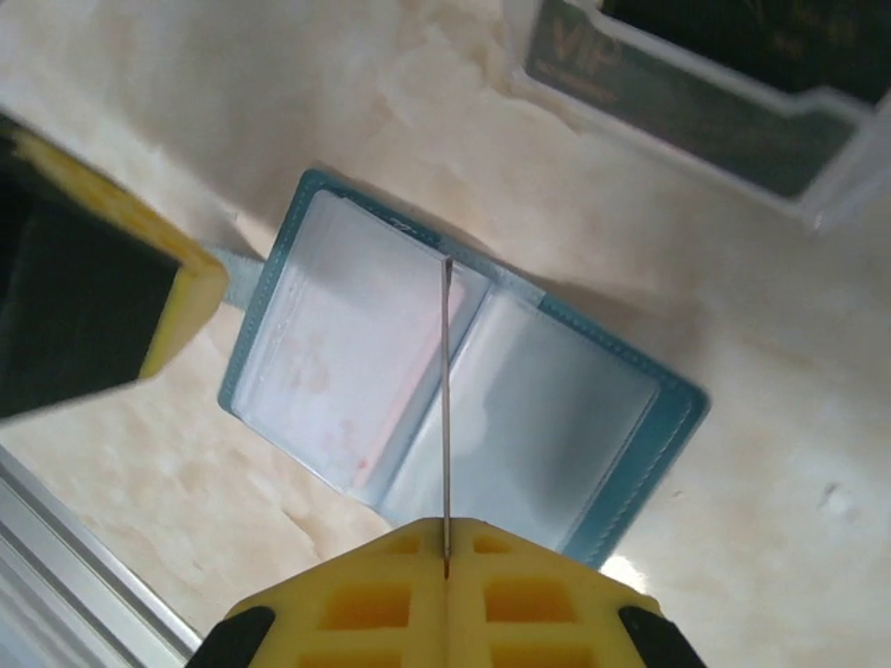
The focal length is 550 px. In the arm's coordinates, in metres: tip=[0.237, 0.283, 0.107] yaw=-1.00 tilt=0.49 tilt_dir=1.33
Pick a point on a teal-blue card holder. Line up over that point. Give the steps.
Teal-blue card holder: at (557, 418)
Where the gripper would land: (545, 417)
Error right in the image ≈ 0.004 m
Error up in the image ≈ 0.000 m
Image right, in the arm's axes = (cos(yaw), sin(yaw)) = (cos(-1.00), sin(-1.00)) = (0.540, -0.841)
Image up, in the arm's axes = (-sin(yaw), cos(yaw)) = (0.841, 0.540)
Move = error right × image right + error up × image up = 0.004 × (0.540, -0.841) + 0.000 × (0.841, 0.540) = (0.002, -0.003) m
Goal = tip + move = (0.237, 0.283) + (0.002, -0.003) = (0.239, 0.280) m
Distance to move = √(0.002² + (-0.003)²) = 0.004 m
Lined up to begin with (within 0.02 m)? 0.004 < 0.02, so yes
